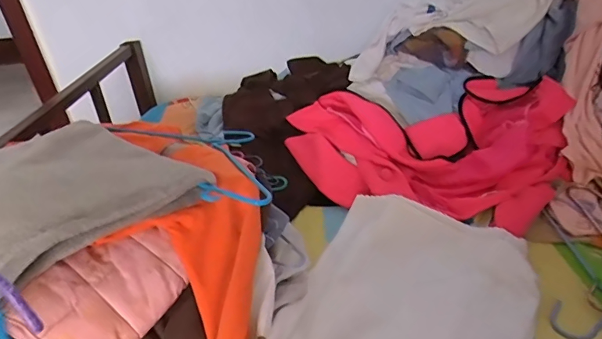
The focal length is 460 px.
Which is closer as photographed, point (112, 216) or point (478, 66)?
point (112, 216)

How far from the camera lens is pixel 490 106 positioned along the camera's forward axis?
1047 millimetres

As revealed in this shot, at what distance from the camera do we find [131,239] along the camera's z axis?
20.98 inches

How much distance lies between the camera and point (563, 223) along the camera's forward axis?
2.545 feet

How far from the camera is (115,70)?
1.283 metres

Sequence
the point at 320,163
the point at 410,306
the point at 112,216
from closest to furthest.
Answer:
the point at 112,216 → the point at 410,306 → the point at 320,163

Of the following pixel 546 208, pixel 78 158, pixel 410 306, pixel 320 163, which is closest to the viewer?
pixel 78 158

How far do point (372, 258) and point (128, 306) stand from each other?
37.2 cm

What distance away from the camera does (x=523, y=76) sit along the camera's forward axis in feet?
3.592

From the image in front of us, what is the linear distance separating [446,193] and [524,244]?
0.545ft

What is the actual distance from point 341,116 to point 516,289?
53.3 centimetres

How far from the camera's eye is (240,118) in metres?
1.164

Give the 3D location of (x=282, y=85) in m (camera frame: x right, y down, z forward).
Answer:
(-0.051, -0.230, 1.265)

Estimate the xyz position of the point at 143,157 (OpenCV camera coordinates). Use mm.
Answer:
(-205, -15, 602)

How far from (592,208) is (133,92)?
1.158 meters

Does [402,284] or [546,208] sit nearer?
[402,284]

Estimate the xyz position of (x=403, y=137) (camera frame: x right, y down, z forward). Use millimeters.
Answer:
(225, -70, 1004)

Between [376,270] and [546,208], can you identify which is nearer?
[376,270]

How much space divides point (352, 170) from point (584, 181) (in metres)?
0.441

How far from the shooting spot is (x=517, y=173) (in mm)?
844

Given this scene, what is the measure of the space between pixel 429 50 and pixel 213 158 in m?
0.705

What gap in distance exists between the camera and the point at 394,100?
1163 millimetres

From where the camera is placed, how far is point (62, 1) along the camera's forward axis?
4.222 ft
